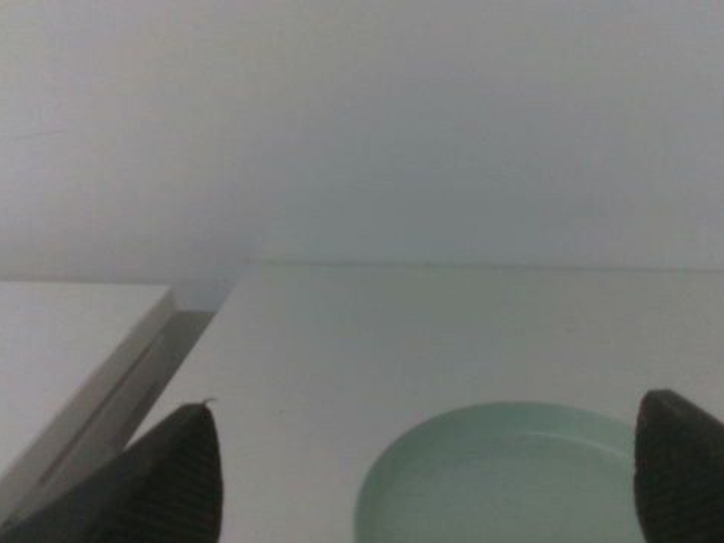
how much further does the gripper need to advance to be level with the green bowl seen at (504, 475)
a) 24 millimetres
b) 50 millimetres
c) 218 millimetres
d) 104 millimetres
c) 218 millimetres
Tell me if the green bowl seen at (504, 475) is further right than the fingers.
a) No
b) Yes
b) Yes
